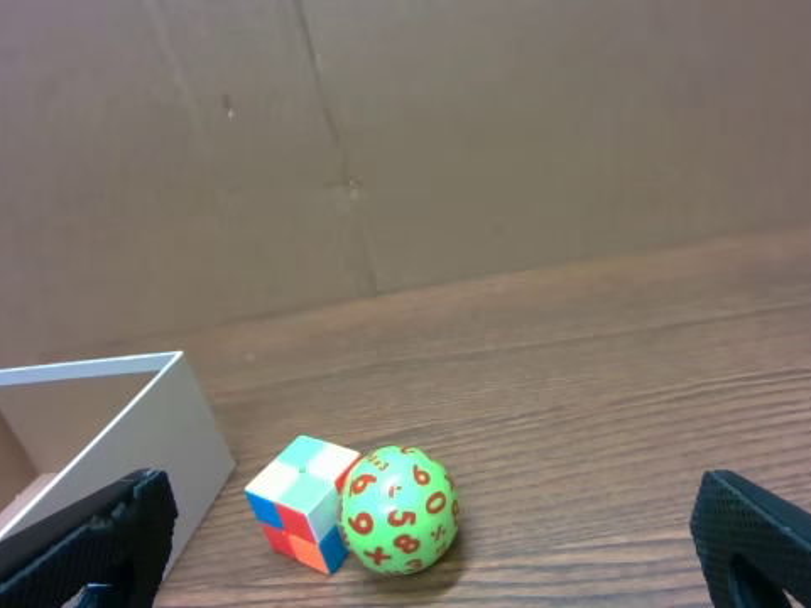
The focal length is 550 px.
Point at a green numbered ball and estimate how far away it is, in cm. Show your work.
Location: (399, 497)
Edges: (400, 448), (400, 573)
Apparent span = 573 - 448 = 125 px
Real span ≈ 6.1 cm
Distance from the camera = focal length * real span / apparent span = 550 * 6.1 / 125 = 26.8 cm
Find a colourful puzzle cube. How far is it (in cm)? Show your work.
Location: (293, 492)
Edges: (292, 556), (306, 436)
Apparent span = sqrt((306 - 292)^2 + (556 - 436)^2) = 121 px
Real span ≈ 6.9 cm
Distance from the camera = focal length * real span / apparent span = 550 * 6.9 / 121 = 31.4 cm
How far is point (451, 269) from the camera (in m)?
0.63
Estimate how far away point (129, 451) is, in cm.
31.1
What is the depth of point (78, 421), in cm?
41.4
